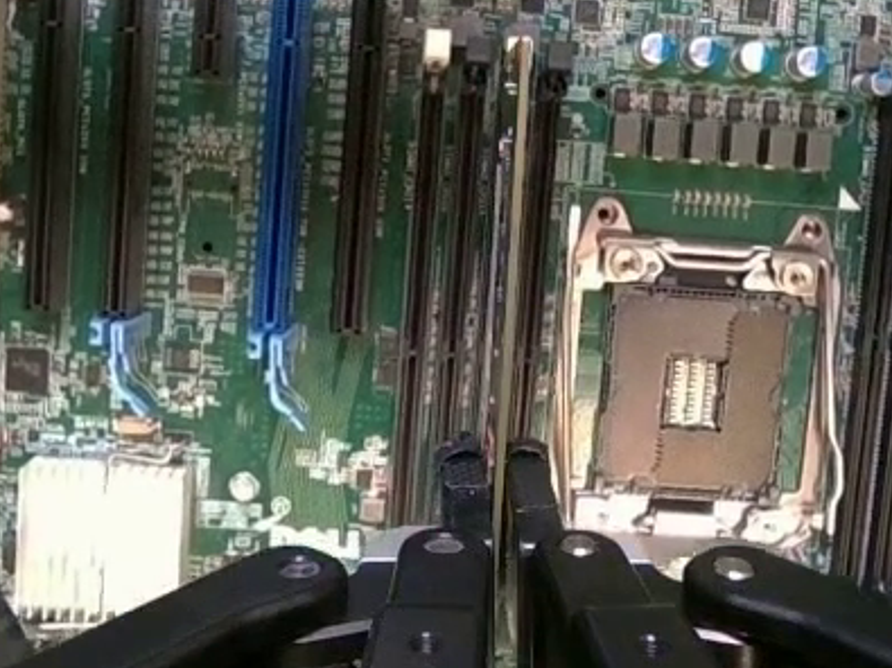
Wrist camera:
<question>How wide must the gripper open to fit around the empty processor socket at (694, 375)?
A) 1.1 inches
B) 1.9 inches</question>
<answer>B) 1.9 inches</answer>
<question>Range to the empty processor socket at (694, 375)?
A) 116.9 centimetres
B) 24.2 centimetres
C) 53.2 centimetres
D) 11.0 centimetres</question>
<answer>B) 24.2 centimetres</answer>
